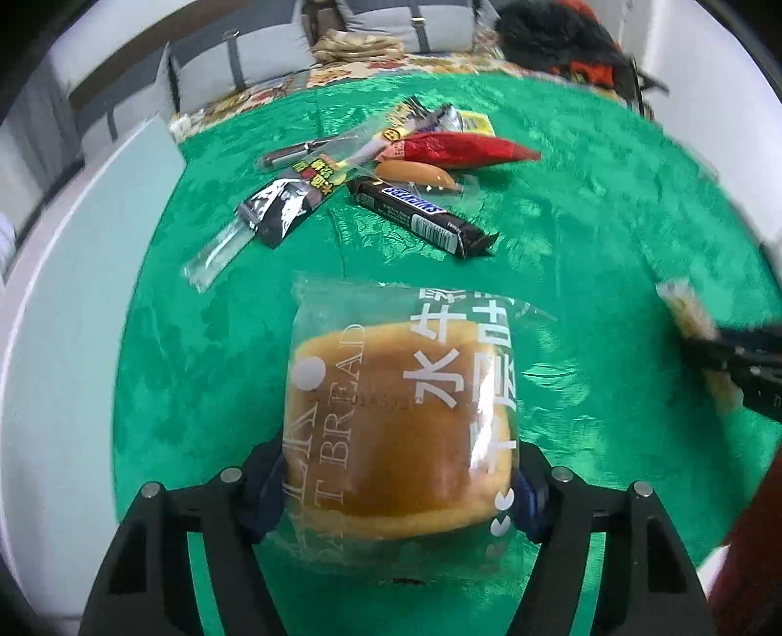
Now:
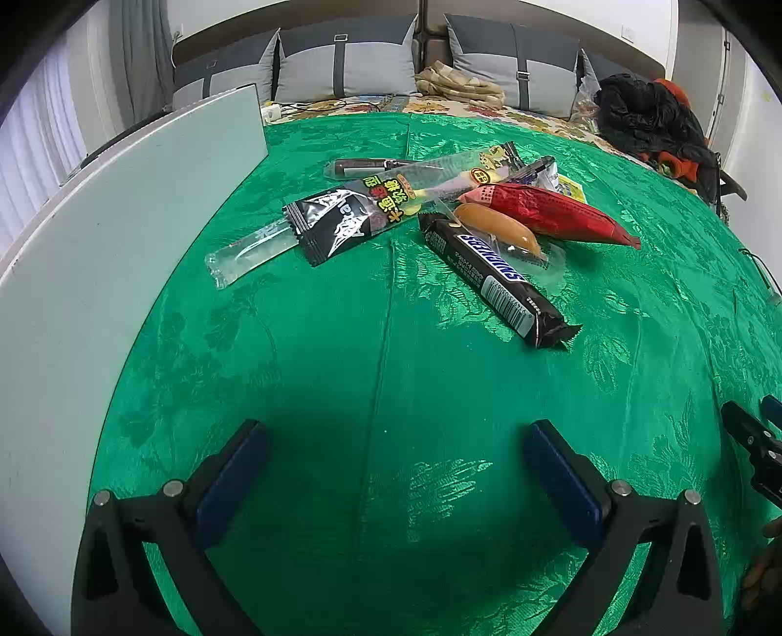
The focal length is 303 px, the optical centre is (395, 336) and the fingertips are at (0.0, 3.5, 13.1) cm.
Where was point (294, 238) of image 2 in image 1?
[250, 232]
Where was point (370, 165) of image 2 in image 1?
[293, 151]
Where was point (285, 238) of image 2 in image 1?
[242, 235]
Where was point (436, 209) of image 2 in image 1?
[359, 173]
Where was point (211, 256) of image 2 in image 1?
[185, 269]
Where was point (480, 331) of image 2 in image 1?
[419, 258]
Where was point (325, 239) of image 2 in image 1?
[275, 225]
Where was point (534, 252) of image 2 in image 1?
[448, 186]
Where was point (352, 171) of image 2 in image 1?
[279, 161]
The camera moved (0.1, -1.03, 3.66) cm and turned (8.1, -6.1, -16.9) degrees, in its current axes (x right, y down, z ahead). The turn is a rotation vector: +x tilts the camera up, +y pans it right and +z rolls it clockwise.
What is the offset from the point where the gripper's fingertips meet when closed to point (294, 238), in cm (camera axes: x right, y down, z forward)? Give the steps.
Same point in image 1: (250, 232)
Lens distortion: too large to triangulate
Depth by eye ≈ 17.6 cm
Right of the camera ≈ -6.3 cm
Down from the camera ≈ -6.2 cm
Offset = (right, down, depth) - fingertips = (-6.3, -6.2, 17.6) - (0.0, 3.5, 13.1) = (-6.3, -9.7, 4.5) cm
Would the fingertips close on that exact spot? no
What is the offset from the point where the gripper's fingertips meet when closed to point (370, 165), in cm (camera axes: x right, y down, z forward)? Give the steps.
Same point in image 1: (293, 151)
Lens distortion: too large to triangulate
Depth by eye ≈ 22.6 cm
Right of the camera ≈ -2.1 cm
Down from the camera ≈ -14.5 cm
Offset = (right, down, depth) - fingertips = (-2.1, -14.5, 22.6) - (0.0, 3.5, 13.1) = (-2.1, -18.0, 9.5) cm
Would the fingertips close on that exact spot? no
